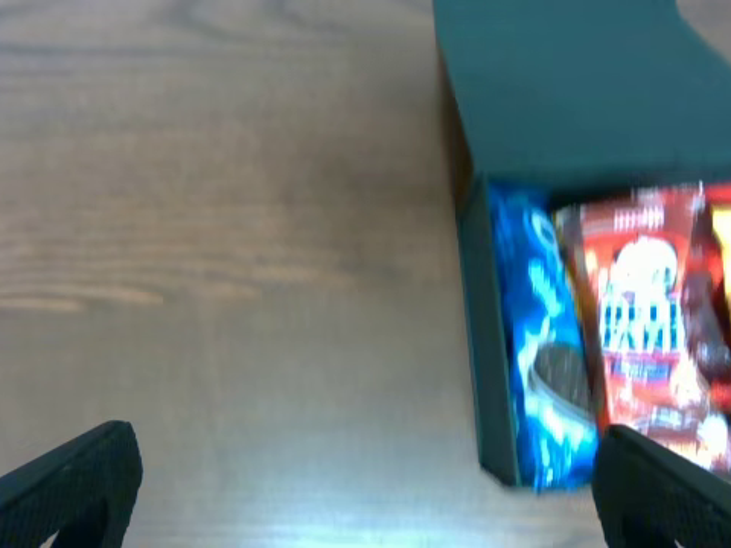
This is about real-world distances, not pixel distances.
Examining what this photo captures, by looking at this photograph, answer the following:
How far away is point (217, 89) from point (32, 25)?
18.0 cm

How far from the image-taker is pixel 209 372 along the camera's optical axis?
13.83 inches

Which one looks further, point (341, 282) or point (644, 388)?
point (341, 282)

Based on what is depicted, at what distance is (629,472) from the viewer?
81 millimetres

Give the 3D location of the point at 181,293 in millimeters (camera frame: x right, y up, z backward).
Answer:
(-136, -14, -365)

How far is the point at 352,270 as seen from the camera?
1.199ft

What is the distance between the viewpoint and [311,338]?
355mm

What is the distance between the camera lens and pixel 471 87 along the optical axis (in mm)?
348

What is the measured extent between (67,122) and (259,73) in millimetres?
162

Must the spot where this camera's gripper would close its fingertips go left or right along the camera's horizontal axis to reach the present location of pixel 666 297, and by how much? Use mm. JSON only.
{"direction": "right", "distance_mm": 154}

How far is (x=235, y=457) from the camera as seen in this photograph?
33.8 cm

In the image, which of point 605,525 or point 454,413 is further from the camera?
point 454,413

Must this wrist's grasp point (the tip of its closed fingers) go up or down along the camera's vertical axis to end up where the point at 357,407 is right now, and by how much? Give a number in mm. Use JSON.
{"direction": "down", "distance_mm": 59}

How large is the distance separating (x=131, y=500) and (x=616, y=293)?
9.60 inches

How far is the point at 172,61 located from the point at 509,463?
1.296 ft

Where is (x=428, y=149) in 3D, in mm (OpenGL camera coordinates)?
(49, 97, -385)

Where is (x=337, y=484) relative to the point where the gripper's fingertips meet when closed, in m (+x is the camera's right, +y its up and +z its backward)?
(-0.017, -0.108, -0.237)

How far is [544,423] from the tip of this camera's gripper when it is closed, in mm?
186

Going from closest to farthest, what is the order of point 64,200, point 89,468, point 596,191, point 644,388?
point 89,468 < point 644,388 < point 596,191 < point 64,200

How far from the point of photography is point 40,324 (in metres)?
0.362

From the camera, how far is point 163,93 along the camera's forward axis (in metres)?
0.403

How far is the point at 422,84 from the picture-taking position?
399mm

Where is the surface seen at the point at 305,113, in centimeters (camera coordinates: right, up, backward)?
(-4.8, 12.9, -39.5)

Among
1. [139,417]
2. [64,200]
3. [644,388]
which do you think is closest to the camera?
[644,388]

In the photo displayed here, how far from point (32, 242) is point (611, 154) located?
1.361ft

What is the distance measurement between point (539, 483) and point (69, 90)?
1.479 feet
